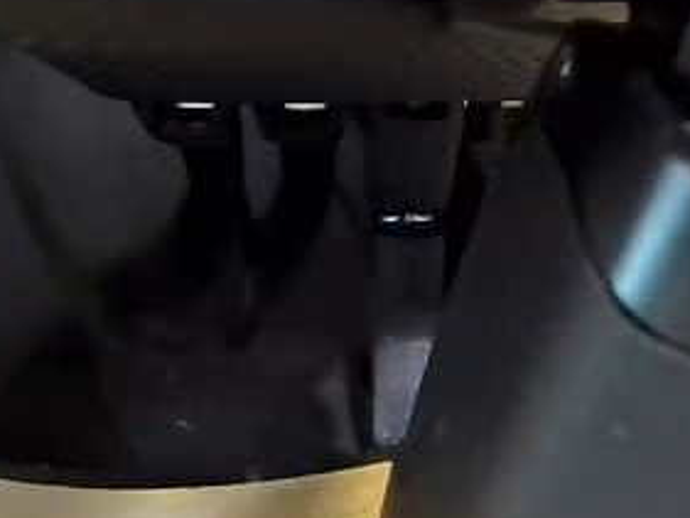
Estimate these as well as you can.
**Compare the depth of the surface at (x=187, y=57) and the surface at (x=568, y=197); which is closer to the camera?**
the surface at (x=568, y=197)

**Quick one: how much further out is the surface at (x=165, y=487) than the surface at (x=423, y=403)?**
roughly 3.3 cm

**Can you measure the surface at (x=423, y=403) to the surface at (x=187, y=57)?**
roughly 4.0 cm

